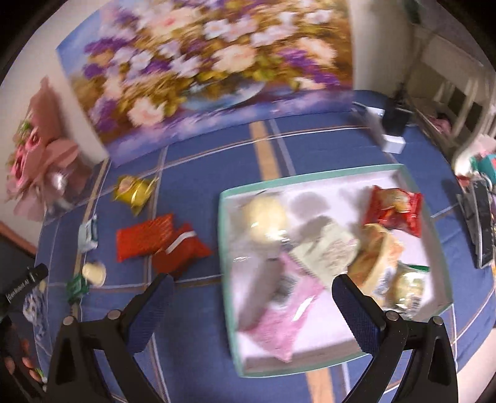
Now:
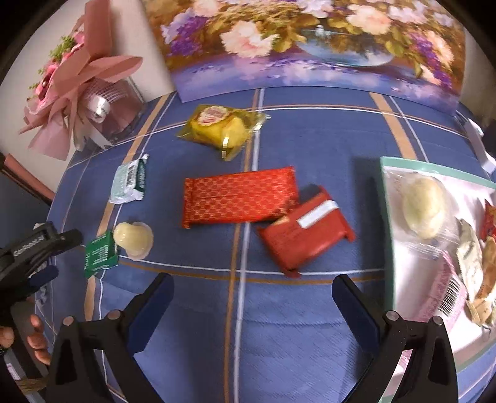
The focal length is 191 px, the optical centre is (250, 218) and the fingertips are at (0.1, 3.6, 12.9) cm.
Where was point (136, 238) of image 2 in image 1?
[95, 272]
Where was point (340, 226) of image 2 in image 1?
[190, 248]
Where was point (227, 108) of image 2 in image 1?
[133, 178]
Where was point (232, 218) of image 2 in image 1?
[140, 252]
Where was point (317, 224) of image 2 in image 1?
[174, 250]
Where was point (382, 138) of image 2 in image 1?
[248, 166]
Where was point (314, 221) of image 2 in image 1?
[173, 249]
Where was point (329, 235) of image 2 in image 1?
[180, 256]
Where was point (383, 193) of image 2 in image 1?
[220, 220]
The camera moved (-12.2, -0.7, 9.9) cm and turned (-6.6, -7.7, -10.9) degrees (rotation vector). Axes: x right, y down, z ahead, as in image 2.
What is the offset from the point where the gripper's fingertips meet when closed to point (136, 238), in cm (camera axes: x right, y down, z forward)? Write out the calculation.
Same point in image 1: (95, 272)
Lens distortion: too large to triangulate
Depth ≈ 18.5 cm
Right of the camera ≈ -12.9 cm
Down from the camera ≈ 2.2 cm
Offset = (right, down, depth) - fingertips = (-12.9, 2.2, 18.5) - (0.1, 3.6, 12.9) = (-13.0, -1.4, 5.6) cm
Between the fingers? no
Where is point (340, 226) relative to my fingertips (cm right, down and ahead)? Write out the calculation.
Same point in image 1: (190, 248)
Lens distortion: too large to triangulate
Depth ≈ 14.1 cm
Right of the camera ≈ 7.2 cm
Down from the camera ≈ 0.6 cm
Offset = (right, down, depth) - fingertips = (7.2, 0.6, 14.1) - (0.1, 3.6, 12.9) = (7.1, -3.0, 1.2) cm
Between the fingers? no
